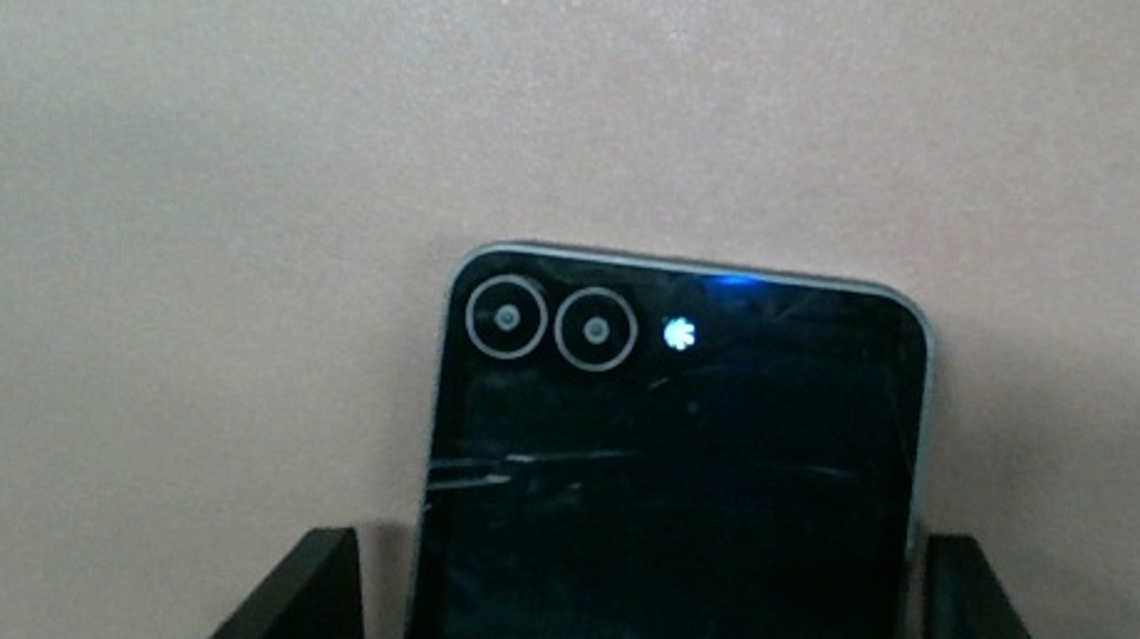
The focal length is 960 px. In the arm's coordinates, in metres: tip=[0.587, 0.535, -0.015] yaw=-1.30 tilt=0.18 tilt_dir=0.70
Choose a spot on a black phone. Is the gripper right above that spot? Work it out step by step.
Black phone: pixel (662, 531)
Where the gripper would land: (651, 558)
Gap right in the picture ≈ 0.005 m
Gap up in the picture ≈ 0.012 m
Picture right, in the arm's axes = (cos(yaw), sin(yaw)) = (cos(-1.30), sin(-1.30)) = (0.267, -0.964)
Picture up, in the arm's axes = (-sin(yaw), cos(yaw)) = (0.964, 0.267)
Move = gap right × picture right + gap up × picture up = 0.005 × (0.267, -0.964) + 0.012 × (0.964, 0.267) = (0.013, -0.002) m
Target = tip + move = (0.587, 0.535) + (0.013, -0.002) = (0.600, 0.533) m
Length of the move = √(0.013² + (-0.002)²) = 0.013 m
Lined up (within 0.02 m)? 0.013 < 0.02, so yes
